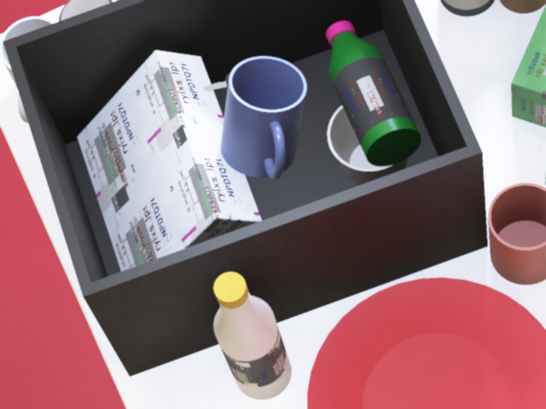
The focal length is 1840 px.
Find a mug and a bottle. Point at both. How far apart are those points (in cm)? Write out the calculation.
Mug: at (259, 129), depth ≈ 180.2 cm
Bottle: at (250, 340), depth ≈ 175.5 cm
Difference in the image plane ≈ 20.3 cm
Depth difference = 180.2 - 175.5 = 4.7 cm
Distance = √(difference in the image plane² + depth difference²) = √(20.3² + 4.7²) = 20.8 cm
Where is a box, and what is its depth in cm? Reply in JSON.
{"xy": [164, 163], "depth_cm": 187.8}
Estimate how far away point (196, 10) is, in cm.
190.1
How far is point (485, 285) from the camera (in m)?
1.892
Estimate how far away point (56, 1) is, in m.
2.875
